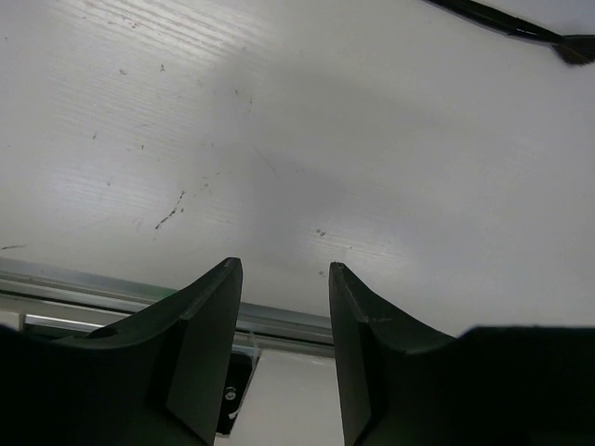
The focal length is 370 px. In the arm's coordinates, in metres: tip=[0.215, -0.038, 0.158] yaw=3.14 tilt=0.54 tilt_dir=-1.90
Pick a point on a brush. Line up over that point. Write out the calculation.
Brush: pixel (575, 50)
Spot straight below the gripper: (254, 178)
Offset right in the picture ≈ 0.244 m
Offset up in the picture ≈ 0.094 m
Picture right, in the arm's axes = (cos(yaw), sin(yaw)) = (cos(3.14), sin(3.14)) = (-1.000, 0.002)
Picture up, in the arm's axes = (-sin(yaw), cos(yaw)) = (-0.002, -1.000)
Move = offset right · picture right + offset up · picture up = 0.244 · (-1.000, 0.002) + 0.094 · (-0.002, -1.000) = (-0.244, -0.094) m
Goal = tip + move = (0.215, -0.038) + (-0.244, -0.094) = (-0.029, -0.132) m
Distance to move = √((-0.244)² + (-0.094)²) = 0.261 m
Already lined up (within 0.02 m)? 0.261 ≥ 0.02, so no
